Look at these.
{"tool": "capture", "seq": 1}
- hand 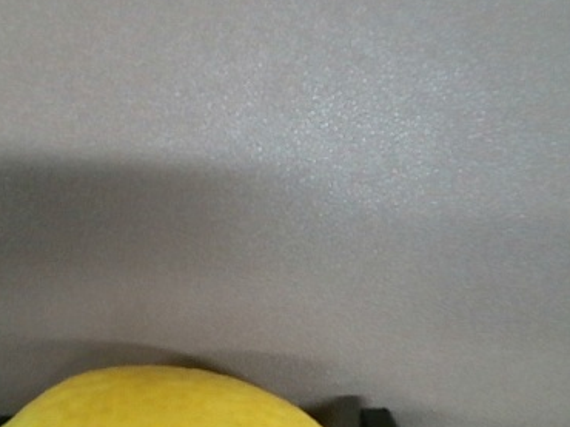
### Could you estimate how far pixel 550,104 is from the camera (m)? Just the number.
0.152

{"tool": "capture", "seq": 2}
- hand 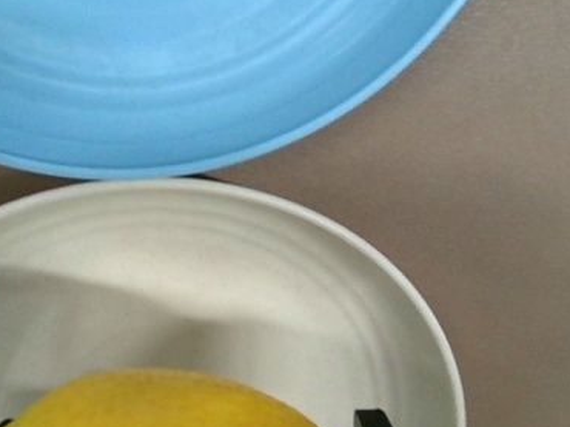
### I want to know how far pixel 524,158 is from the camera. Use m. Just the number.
0.203

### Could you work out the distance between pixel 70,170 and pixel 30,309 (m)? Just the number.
0.059

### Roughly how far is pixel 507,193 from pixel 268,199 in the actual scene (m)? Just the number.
0.087

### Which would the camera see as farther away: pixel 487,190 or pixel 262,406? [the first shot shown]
pixel 487,190

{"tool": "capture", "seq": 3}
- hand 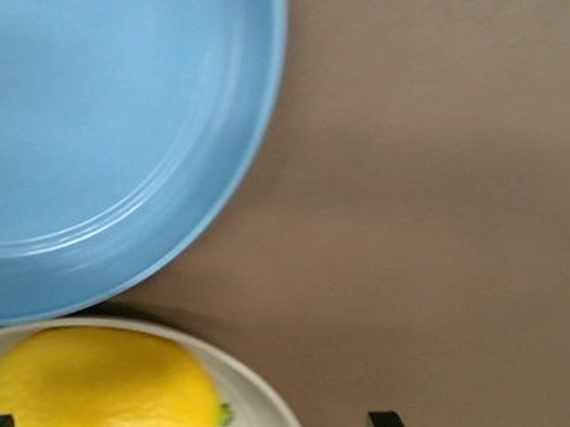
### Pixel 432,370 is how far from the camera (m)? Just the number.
0.273

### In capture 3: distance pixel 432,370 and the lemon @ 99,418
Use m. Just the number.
0.148

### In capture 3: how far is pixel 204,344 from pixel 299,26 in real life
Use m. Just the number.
0.119

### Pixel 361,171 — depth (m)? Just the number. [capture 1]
0.146

